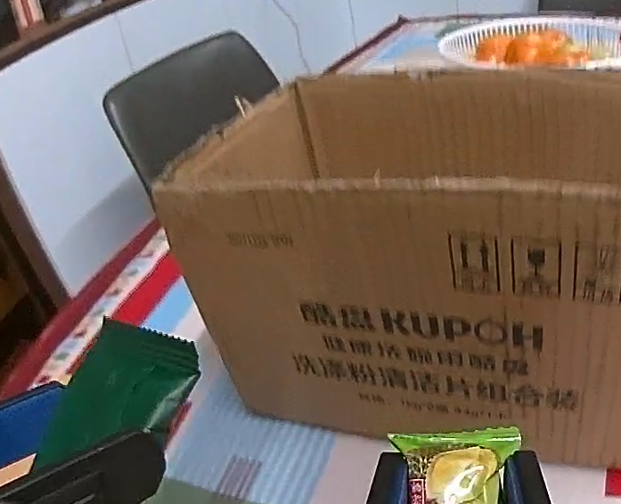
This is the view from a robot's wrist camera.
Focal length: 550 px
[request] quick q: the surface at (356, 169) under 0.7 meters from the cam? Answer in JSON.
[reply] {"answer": true}
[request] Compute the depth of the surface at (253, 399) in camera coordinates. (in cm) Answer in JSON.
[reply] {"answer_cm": 30.5}
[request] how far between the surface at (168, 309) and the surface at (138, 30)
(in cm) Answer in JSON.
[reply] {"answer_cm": 96.8}
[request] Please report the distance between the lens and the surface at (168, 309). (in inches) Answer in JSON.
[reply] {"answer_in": 17.5}
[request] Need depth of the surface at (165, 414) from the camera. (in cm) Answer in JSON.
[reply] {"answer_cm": 14.1}
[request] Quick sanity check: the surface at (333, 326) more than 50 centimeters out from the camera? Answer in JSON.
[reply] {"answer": false}
